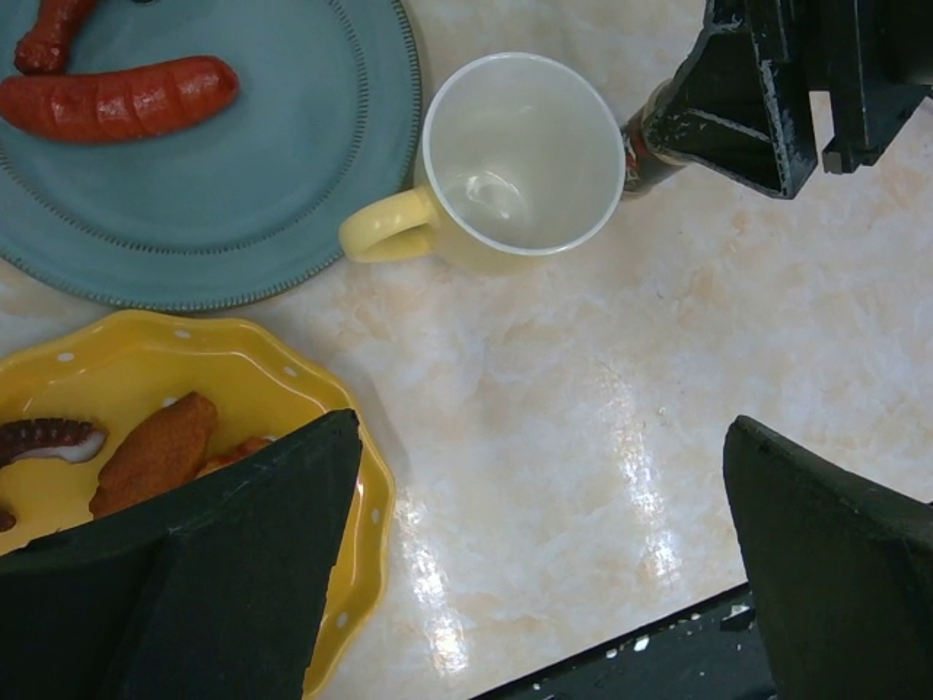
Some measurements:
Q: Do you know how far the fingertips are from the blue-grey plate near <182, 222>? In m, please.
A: 0.232
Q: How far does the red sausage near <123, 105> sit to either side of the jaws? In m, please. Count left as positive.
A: 0.177
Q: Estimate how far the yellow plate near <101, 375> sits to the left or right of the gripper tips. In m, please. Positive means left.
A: 0.195
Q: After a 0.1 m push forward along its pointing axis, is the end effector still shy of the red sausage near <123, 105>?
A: Yes.
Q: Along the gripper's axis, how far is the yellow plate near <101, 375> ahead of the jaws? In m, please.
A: 0.090
